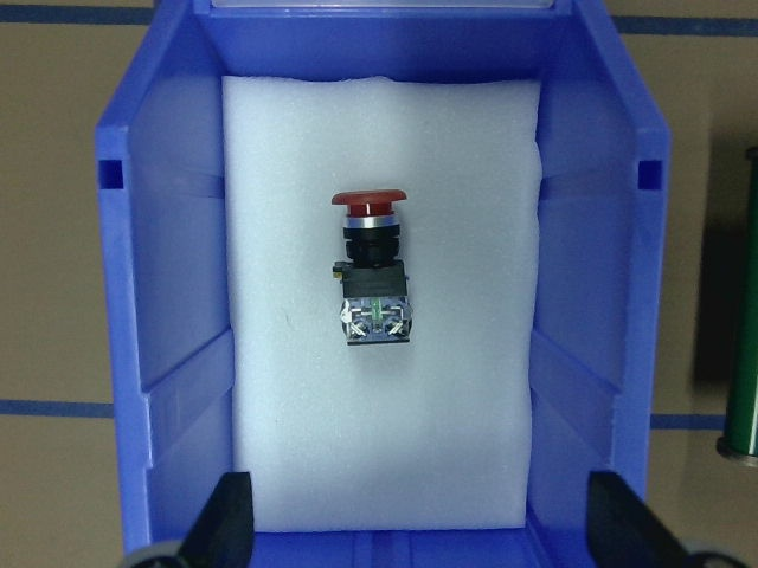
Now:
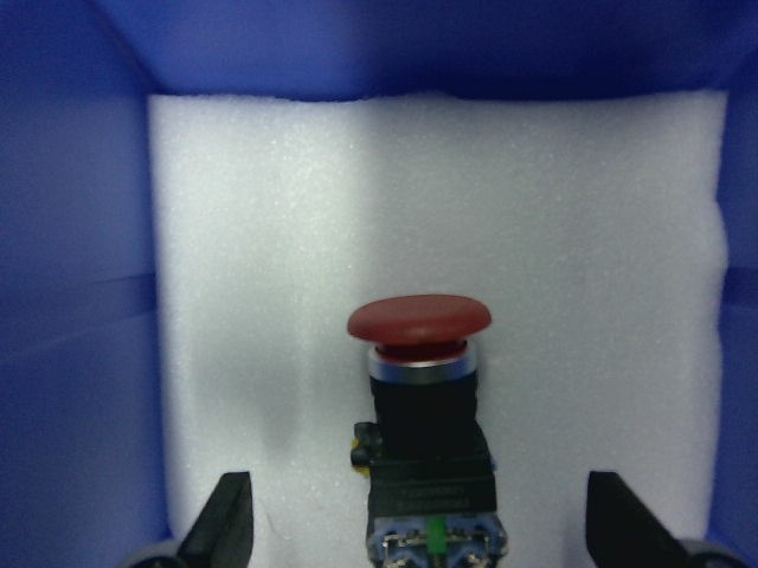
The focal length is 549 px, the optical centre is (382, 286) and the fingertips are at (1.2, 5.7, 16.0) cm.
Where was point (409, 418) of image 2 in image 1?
[362, 246]
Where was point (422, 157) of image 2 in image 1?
[374, 114]
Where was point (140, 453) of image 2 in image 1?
[214, 278]
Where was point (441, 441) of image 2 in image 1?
[379, 259]
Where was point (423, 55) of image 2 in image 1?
[372, 58]
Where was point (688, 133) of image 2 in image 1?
[520, 103]
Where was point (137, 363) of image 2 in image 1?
[216, 224]
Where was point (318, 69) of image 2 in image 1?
[316, 63]
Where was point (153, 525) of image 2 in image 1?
[221, 324]
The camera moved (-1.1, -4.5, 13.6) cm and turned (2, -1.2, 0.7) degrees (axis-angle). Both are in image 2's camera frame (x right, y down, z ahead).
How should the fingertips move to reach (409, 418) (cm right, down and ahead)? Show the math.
Same point in image 1: (362, 246)
Lens distortion: small
With the camera's turn undone = (362, 246) rotated by (-2, 1.2, -0.7) degrees = (373, 265)
Disparity in y = 265 - 418 = -153 px
Pixels from centre = 265 - 286 = -21 px
Depth = (focal length * move down - pixels from centre * move ahead) / disparity = (549 * (-4.5) - (-21) * 13.6) / (-153) = (-2470.5 - (-285.6)) / (-153) = -2184.9 / (-153) = 14.3 cm
Right of the camera = (x - centre x) * depth / focal length = (409 - 382) * 14.3 / 549 = 0.7 cm
Down from the camera = (y - centre y) * depth / focal length = (418 - 286) * 14.3 / 549 = 3.4 cm
Offset = (right, down, depth) - fingertips = (0.7, 3.4, 14.3) - (1.2, 5.7, 16.0) = (-0.5, -2.3, -1.7) cm
Between the fingers? no
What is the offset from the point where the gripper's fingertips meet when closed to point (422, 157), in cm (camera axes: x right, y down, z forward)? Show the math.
Same point in image 1: (374, 114)
Lens distortion: small
With the camera's turn undone = (374, 114) rotated by (-2, 1.2, -0.7) degrees = (384, 135)
Disparity in x = 384 - 422 = -38 px
Pixels from centre = 384 - 382 = 2 px
Depth = (focal length * move right - pixels from centre * move ahead) / disparity = (549 * (-1.1) - 2 * 13.6) / (-38) = (-603.9 - 27.2) / (-38) = -631.1 / (-38) = 16.6 cm
Right of the camera = (x - centre x) * depth / focal length = (422 - 382) * 16.6 / 549 = 1.2 cm
Down from the camera = (y - centre y) * depth / focal length = (157 - 286) * 16.6 / 549 = -3.9 cm
Offset = (right, down, depth) - fingertips = (1.2, -3.9, 16.6) - (1.2, 5.7, 16.0) = (0.0, -9.6, 0.6) cm
Between the fingers? no
